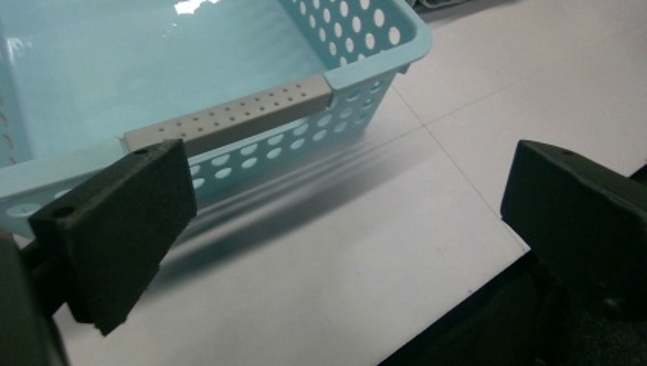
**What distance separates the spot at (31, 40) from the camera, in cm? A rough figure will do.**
I'd estimate 22cm.

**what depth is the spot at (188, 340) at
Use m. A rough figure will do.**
It's about 0.16m away.

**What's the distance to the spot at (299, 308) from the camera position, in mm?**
Approximately 172mm.

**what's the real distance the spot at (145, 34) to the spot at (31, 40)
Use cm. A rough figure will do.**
About 7cm apart.

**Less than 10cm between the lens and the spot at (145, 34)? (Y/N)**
N

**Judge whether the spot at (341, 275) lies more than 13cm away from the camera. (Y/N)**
Y

